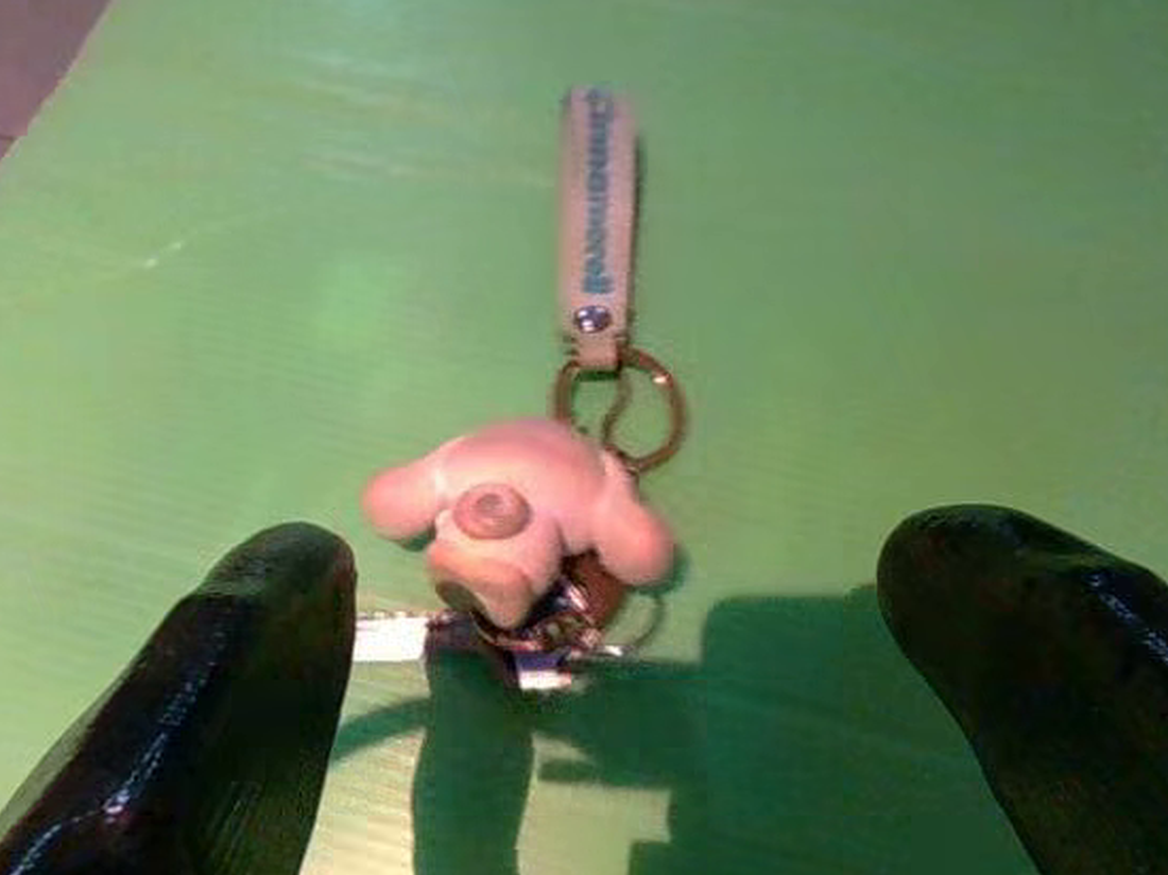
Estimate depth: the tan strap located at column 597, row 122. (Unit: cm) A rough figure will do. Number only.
18

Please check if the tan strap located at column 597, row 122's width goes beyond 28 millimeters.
no

